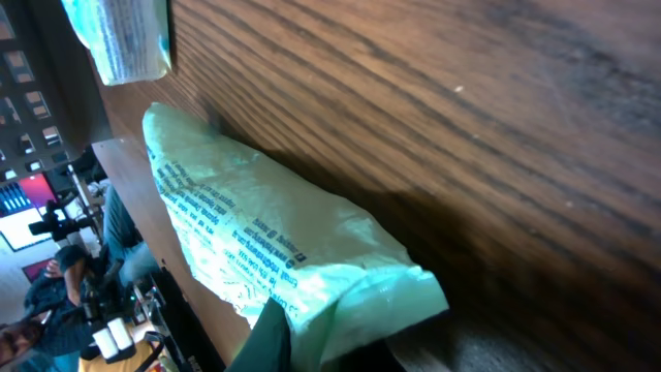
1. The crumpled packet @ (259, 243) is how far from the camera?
About 79 mm.
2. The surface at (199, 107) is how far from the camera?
About 144 mm.
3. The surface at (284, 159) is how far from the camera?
About 105 mm.
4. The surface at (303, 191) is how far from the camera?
About 90 mm.
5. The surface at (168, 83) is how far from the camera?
About 165 mm.
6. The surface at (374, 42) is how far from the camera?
About 65 mm.
